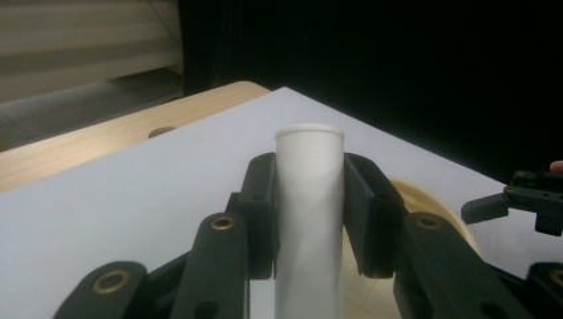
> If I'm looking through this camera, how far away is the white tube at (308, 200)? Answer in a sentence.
The z-distance from the camera to the white tube at (308, 200) is 9.2cm.
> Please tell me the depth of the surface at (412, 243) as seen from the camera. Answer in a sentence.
The z-distance from the camera to the surface at (412, 243) is 6.5cm.
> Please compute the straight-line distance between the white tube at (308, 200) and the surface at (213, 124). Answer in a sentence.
The distance of the white tube at (308, 200) from the surface at (213, 124) is about 34.7cm.
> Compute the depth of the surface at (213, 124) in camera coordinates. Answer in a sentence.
Seen from the camera, the surface at (213, 124) lies at a depth of 41.5cm.
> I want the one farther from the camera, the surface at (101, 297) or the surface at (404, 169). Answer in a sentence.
In terms of distance to the camera, between the surface at (101, 297) and the surface at (404, 169) the larger belongs to the surface at (404, 169).
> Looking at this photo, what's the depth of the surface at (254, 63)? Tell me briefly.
The surface at (254, 63) is at a depth of 134.8cm.
